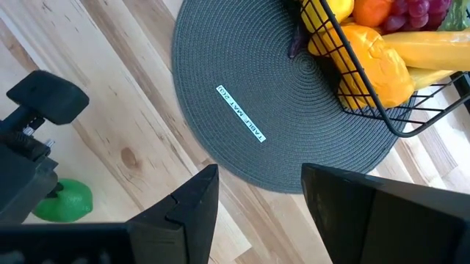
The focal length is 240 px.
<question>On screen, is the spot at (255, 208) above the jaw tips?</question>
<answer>no</answer>
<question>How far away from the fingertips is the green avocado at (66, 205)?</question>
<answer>270 mm</answer>
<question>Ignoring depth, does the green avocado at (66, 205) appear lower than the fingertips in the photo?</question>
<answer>yes</answer>
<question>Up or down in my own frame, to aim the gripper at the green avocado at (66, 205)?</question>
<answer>down</answer>
